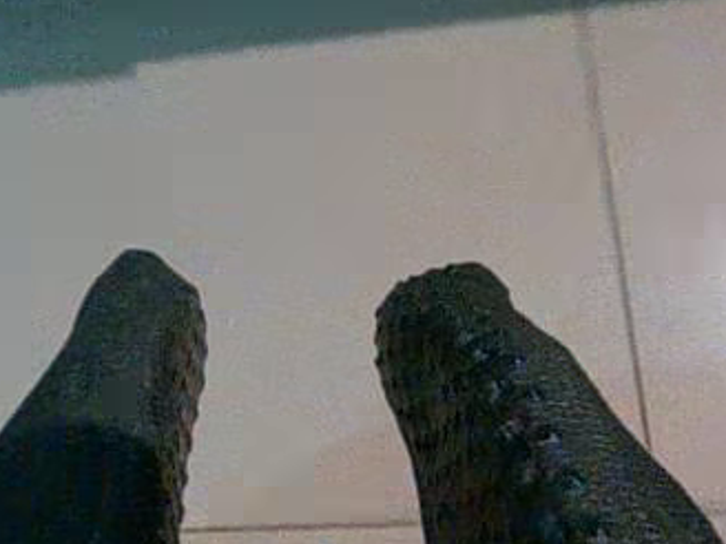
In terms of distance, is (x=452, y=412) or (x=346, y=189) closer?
(x=452, y=412)

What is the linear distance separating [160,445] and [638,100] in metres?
0.65

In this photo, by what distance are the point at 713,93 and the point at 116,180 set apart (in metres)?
0.44

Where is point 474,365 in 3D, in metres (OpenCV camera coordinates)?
(0.009, 0.008, 0.079)

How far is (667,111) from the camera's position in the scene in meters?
0.67

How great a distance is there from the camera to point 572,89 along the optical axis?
67.0cm

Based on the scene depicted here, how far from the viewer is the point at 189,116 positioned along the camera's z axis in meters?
0.68

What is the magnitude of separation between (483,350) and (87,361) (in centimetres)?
3.4

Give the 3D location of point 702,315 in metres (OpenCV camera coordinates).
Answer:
(0.225, 0.028, 0.634)

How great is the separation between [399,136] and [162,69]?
195 millimetres

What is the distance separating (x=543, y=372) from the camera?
7.6 cm

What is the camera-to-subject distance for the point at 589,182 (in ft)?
2.15

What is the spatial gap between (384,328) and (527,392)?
3.4 cm

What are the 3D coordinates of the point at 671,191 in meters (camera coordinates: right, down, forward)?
(0.213, -0.057, 0.653)

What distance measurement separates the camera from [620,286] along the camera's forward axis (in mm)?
640

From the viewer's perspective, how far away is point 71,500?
0.198ft

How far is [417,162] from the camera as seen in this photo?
0.66 metres

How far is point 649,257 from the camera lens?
64.4cm

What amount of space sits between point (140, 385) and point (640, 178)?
2.054 ft

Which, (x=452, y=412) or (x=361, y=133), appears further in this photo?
(x=361, y=133)
